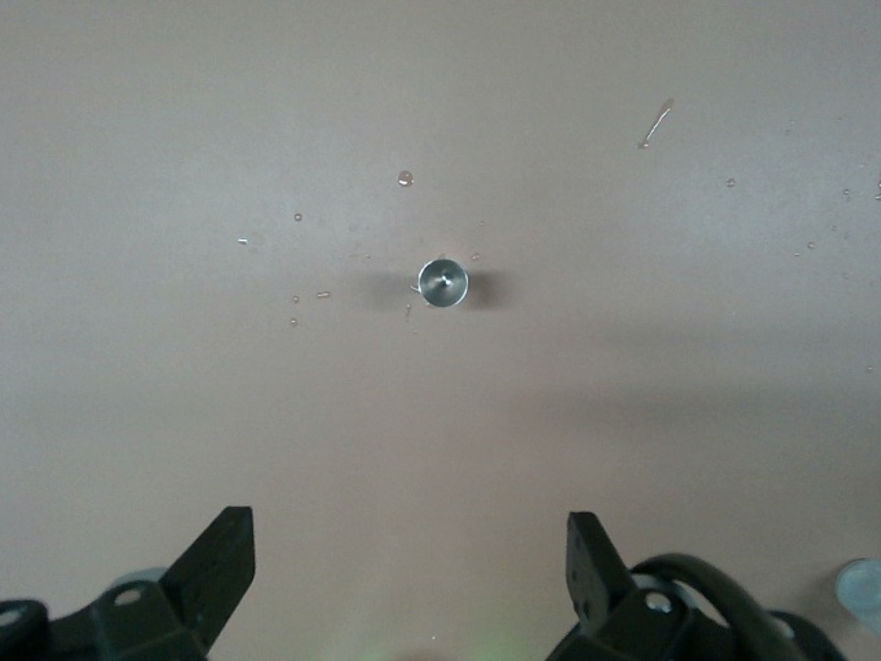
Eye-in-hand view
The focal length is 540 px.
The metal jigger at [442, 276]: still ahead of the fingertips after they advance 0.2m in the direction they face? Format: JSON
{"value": true}
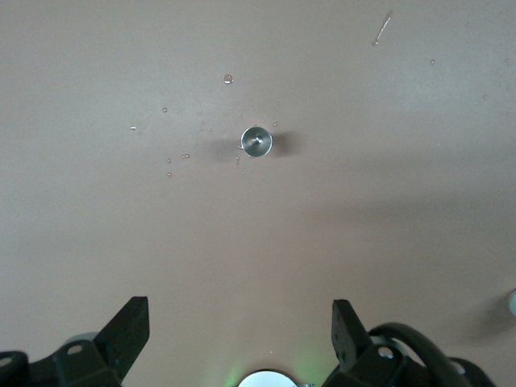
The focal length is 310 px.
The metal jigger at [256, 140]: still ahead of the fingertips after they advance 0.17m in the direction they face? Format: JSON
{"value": true}
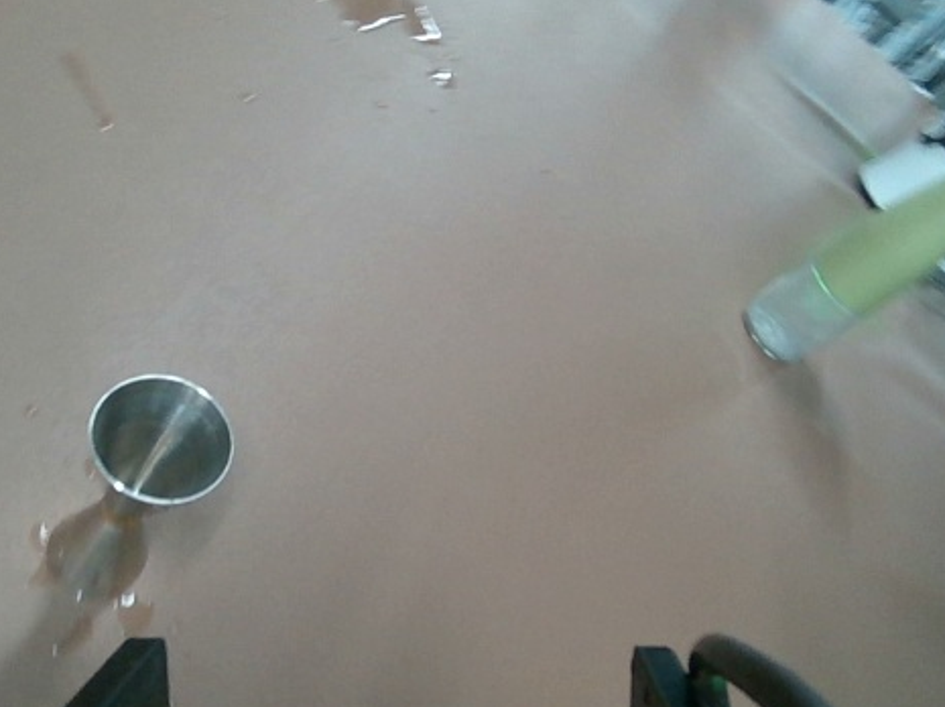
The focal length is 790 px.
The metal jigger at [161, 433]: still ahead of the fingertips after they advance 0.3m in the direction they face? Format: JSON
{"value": false}
